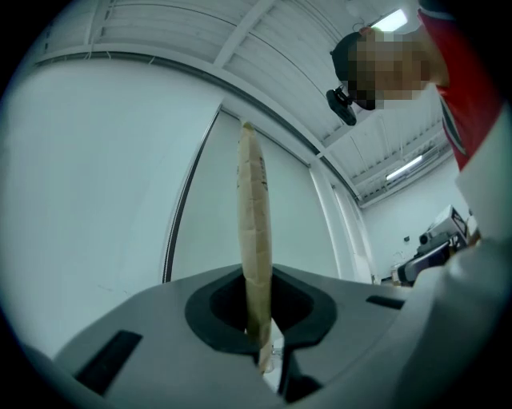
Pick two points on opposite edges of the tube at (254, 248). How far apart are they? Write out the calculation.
True size: about 2.2 cm
Edge pixels: (240, 249), (271, 247)
Size in pixels = sqrt((271 - 240)^2 + (249 - 247)^2) = 31 px
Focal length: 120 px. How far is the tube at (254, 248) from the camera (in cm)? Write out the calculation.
Distance from the camera = focal length * true size / size in pixels = 120 * 2.2 / 31 = 8.5 cm
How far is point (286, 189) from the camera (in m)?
1.080
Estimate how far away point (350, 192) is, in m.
2.966
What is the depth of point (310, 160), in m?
1.782
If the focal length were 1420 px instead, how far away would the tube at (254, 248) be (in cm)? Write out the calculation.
Distance from the camera = focal length * true size / size in pixels = 1420 * 2.2 / 31 = 100.8 cm
